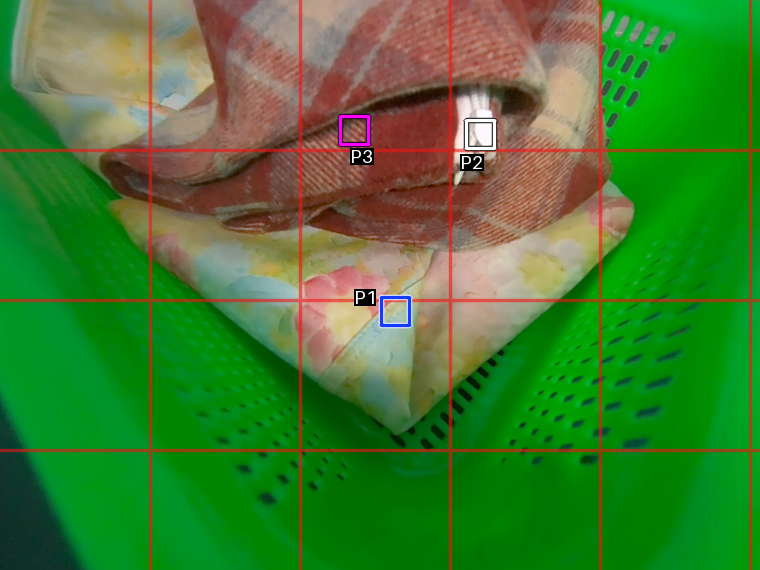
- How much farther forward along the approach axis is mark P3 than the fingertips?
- 4.4 cm.
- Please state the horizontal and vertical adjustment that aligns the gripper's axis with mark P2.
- Right: 2.0 cm, up: 8.3 cm.
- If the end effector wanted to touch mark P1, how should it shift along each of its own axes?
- Left: 0.3 cm, up: 2.3 cm, forward: 5.0 cm.
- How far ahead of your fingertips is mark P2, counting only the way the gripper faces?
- 3.5 cm.
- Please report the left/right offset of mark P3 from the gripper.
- Left: 1.5 cm.
